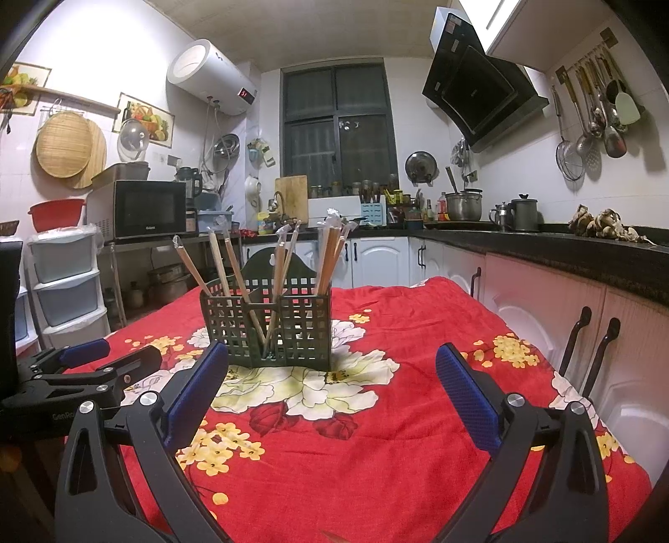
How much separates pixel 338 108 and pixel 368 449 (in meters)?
2.814

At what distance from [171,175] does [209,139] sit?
591 mm

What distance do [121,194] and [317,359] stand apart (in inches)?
43.08

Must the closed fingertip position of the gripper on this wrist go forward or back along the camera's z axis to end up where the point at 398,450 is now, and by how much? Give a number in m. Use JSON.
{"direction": "forward", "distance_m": 0.044}

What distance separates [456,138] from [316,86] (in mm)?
1587

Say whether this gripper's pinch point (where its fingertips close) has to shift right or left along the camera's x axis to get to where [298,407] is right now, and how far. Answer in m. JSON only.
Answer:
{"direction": "left", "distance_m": 0.037}

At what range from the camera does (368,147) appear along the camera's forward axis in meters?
2.292

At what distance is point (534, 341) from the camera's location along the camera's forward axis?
31.1cm

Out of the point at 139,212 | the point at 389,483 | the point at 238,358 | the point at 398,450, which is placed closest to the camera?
the point at 389,483

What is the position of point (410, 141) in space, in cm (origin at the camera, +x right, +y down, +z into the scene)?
(73.2, -123.7, 209.9)

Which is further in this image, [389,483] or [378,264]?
[378,264]

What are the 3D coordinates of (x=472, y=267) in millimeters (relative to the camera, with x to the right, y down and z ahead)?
(386, -17, 636)

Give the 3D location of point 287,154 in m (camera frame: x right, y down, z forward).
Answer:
(-0.466, -1.249, 2.460)

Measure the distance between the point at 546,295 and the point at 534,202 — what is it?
87.8cm

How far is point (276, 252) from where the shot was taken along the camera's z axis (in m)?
0.278

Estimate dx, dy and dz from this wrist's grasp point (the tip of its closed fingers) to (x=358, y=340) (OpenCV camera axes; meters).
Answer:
(0.039, 0.067, 0.263)

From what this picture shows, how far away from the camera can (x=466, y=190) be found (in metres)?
1.208

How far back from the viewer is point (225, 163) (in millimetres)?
2026

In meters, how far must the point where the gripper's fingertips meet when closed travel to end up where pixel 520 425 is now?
0.096

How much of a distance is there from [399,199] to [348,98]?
1.260 meters

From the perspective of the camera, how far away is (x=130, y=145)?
1023 mm

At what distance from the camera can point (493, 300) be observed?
50.2 cm

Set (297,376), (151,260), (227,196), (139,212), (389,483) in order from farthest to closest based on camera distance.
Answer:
(227,196) > (151,260) > (139,212) > (297,376) > (389,483)

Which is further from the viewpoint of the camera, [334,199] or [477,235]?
[334,199]

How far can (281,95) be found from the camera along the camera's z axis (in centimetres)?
222.5

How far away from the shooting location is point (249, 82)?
1.732m

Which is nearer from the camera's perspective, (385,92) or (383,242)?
(383,242)
